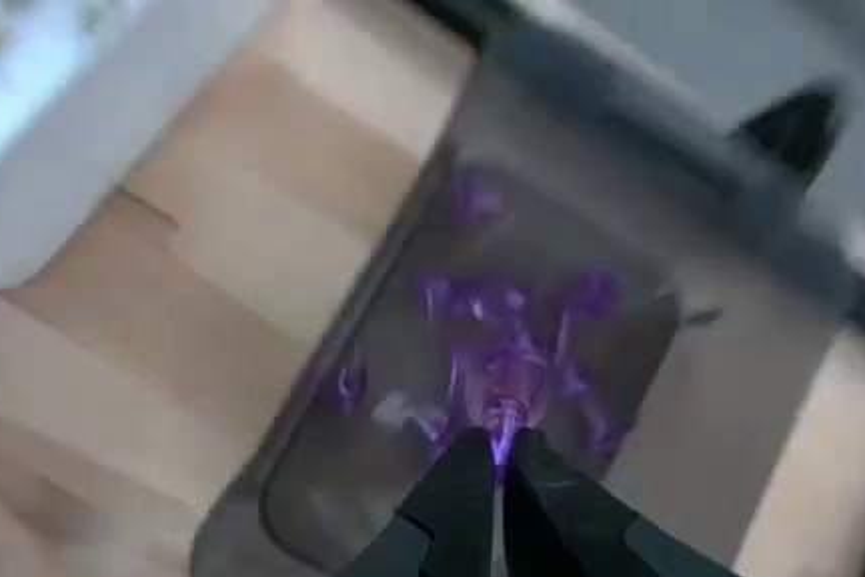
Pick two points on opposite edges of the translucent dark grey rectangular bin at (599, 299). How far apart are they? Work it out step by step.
True size ≈ 19.3 cm
Edge pixels: (351, 296), (743, 530)
Apparent size = √((743 - 351)² + (530 - 296)²) = 457 px
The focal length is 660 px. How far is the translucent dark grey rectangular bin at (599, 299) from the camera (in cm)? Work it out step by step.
Distance = focal length × true size / apparent size = 660 × 19.3 / 457 = 27.9 cm
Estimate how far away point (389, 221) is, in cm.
26.1
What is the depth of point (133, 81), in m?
0.192
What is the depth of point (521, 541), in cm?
8.9
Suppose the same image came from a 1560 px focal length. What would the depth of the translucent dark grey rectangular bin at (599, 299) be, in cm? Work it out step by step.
Distance = focal length × true size / apparent size = 1560 × 19.3 / 457 = 65.9 cm
